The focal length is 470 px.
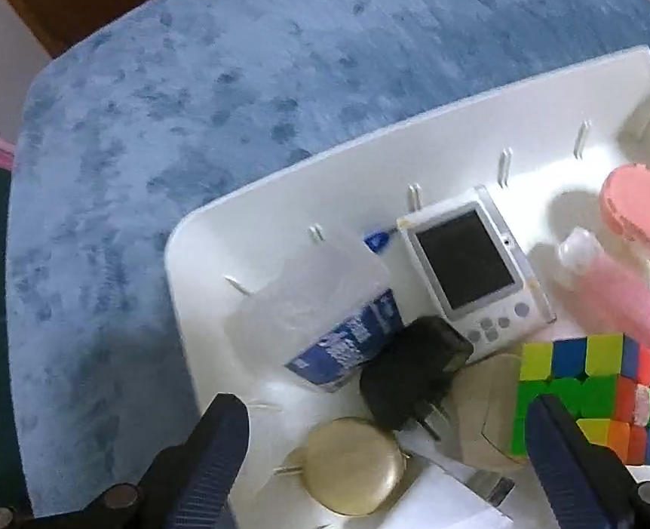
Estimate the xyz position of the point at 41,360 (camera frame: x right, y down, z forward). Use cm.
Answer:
(-21.7, 6.9, 29.7)

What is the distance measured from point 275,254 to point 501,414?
0.465 ft

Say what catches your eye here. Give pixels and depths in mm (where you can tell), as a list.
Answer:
- clear box (306, 297)
- black plug adapter (415, 373): 201 mm
- pink bottle (638, 305): 183 mm
- colour cube (596, 395): 150 mm
- round gold compact (355, 475): 207 mm

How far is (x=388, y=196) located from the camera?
24.0 cm

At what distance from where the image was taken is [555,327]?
0.735ft

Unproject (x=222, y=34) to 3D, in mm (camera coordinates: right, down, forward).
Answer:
(-99, -211, 384)

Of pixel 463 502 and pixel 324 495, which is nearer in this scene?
pixel 463 502

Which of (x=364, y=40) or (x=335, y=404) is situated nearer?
(x=335, y=404)

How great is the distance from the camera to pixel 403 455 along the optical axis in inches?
8.28

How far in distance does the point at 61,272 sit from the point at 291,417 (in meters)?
0.220

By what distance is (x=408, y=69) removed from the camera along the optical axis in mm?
315

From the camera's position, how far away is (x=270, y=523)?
0.551 ft

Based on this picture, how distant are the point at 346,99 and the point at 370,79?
0.025m

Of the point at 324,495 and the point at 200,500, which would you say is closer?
the point at 200,500

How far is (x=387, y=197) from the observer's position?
240 mm

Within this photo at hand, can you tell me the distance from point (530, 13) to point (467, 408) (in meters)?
0.318

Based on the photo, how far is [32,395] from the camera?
289mm

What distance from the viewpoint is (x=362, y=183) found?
22.4cm
